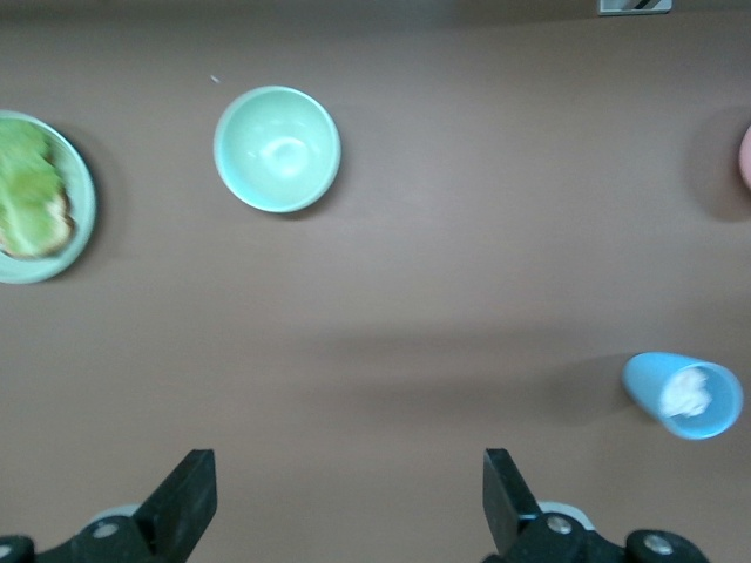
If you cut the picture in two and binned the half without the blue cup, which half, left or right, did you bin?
Left.
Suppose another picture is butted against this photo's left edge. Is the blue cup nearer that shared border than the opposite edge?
No.
